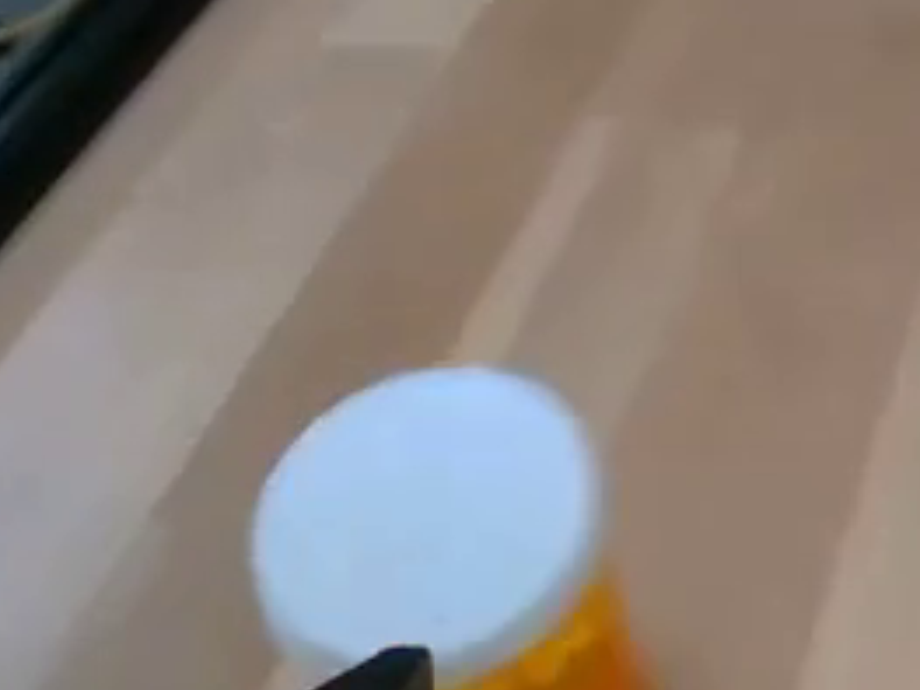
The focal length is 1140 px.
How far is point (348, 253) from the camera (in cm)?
26.7
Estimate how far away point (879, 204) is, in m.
0.244
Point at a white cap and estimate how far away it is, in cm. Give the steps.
Position in the image: (428, 516)
Edges: (260, 502), (597, 542)
Apparent span = √((597 − 260)² + (542 − 502)²) = 339 px
Real span ≈ 4.4 cm
Distance = focal length × real span ÷ apparent span = 1140 × 4.4 ÷ 339 = 14.8 cm
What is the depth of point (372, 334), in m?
0.251
